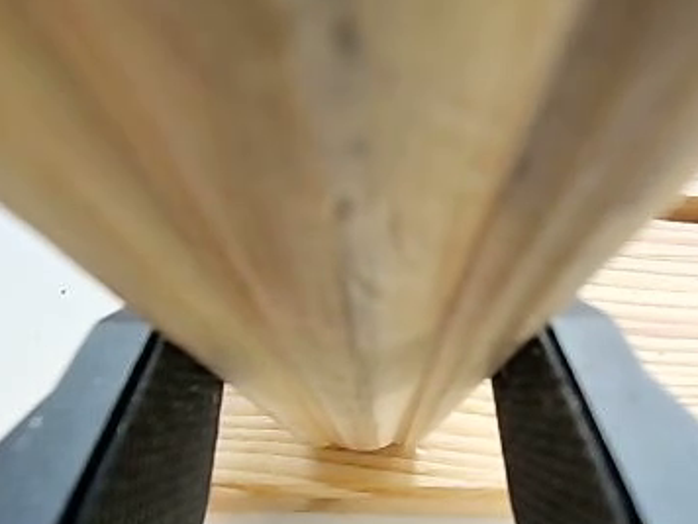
Q1. What's the depth to pixel <487, 207>? (in centimeters)
A1. Close to 5.4 centimeters.

Q2. i need the depth for pixel <118, 401>
(in centimeters)
A2. Somewhere near 6.6 centimeters.

Q3. I want to know how far pixel <67, 385> is from pixel <575, 279>. (in centimeters)
A3. About 5.7 centimeters apart.

Q4. What's the depth of pixel <114, 448> in this frame? (in centimeters)
A4. That's 6.3 centimeters.

Q5. Would you say pixel <67, 385> lies more than 10 centimeters from where the camera is? Write 1 for yes and 0 for no.
A5. 0

Q6. the depth at pixel <575, 279>? (in centimeters)
A6. Somewhere near 6.5 centimeters.

